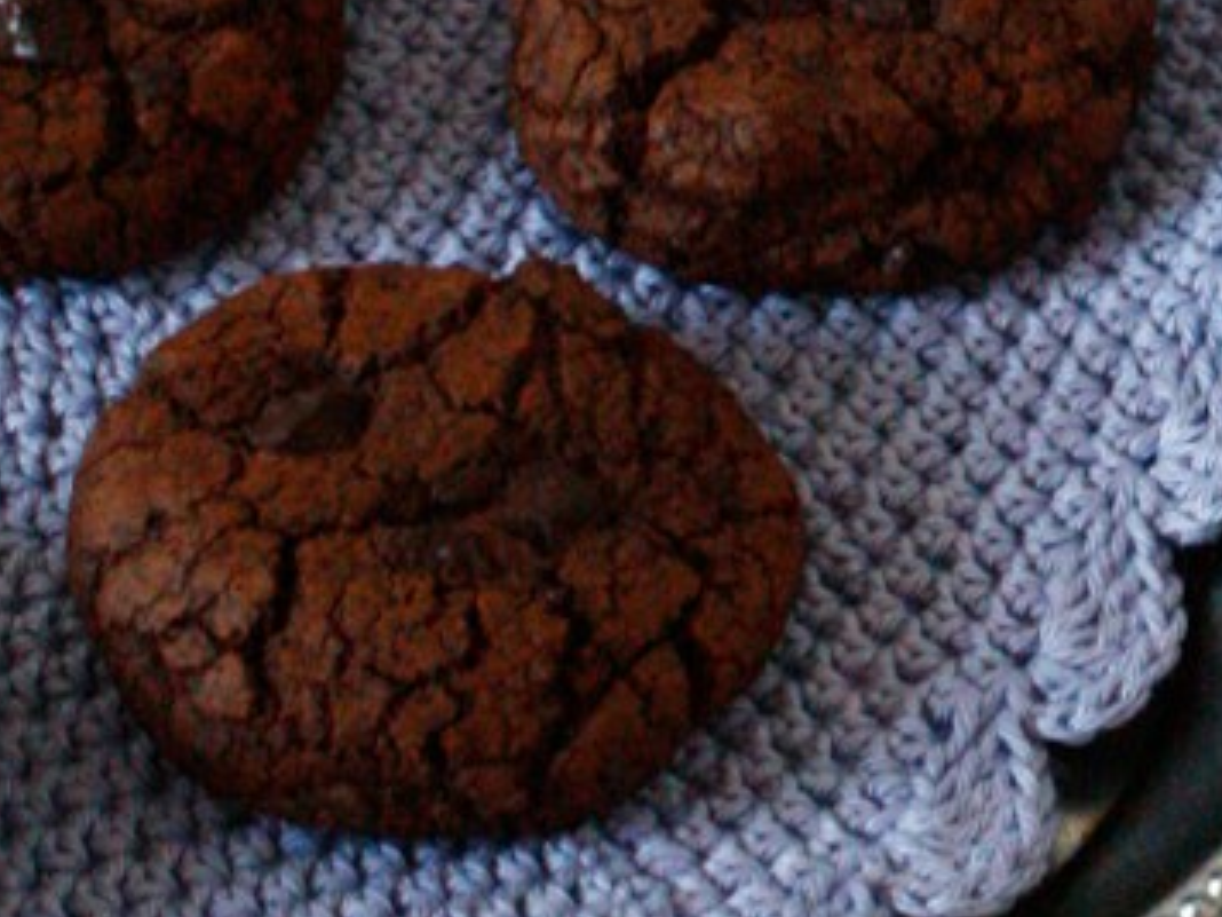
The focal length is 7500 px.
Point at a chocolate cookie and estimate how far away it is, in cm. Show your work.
Position in the image: (430, 554)
Endpoints: (73, 540), (804, 558)
Size in pixels = sqrt((804 - 73)^2 + (558 - 540)^2) = 731 px
Real size: about 6.0 cm
Depth = focal length * real size / size in pixels = 7500 * 6.0 / 731 = 61.6 cm
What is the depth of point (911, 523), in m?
0.636
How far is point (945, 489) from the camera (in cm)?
63.9
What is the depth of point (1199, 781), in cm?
62.0
